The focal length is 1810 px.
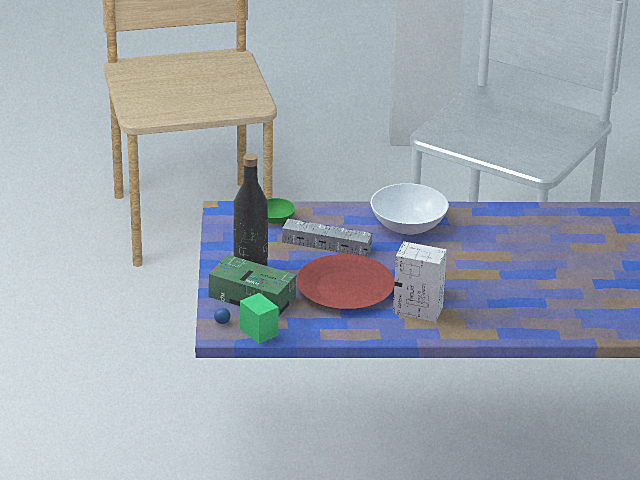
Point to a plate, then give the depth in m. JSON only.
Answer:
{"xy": [345, 281], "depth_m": 4.054}

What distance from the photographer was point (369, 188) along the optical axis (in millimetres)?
5579

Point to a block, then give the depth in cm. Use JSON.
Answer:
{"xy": [259, 318], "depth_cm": 381.9}

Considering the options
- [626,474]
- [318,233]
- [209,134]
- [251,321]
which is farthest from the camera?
[209,134]

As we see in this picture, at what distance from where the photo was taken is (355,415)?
4.63 m

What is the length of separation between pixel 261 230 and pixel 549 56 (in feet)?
4.51

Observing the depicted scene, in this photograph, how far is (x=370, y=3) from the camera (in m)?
6.70

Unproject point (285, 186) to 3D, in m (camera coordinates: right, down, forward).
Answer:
(-0.106, -0.165, 5.579)

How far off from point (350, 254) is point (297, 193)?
1448 mm

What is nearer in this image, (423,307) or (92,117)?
(423,307)

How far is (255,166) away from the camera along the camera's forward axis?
3925 millimetres

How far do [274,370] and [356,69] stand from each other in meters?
1.75

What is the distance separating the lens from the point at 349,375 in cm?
477.1

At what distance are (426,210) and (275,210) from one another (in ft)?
1.17

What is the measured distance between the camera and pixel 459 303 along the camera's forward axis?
3997 millimetres

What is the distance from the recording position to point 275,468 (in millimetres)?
4446

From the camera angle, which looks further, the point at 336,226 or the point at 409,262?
the point at 336,226

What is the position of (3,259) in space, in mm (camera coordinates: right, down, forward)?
(-909, 56, 5206)

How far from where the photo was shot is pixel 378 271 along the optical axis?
4.07m
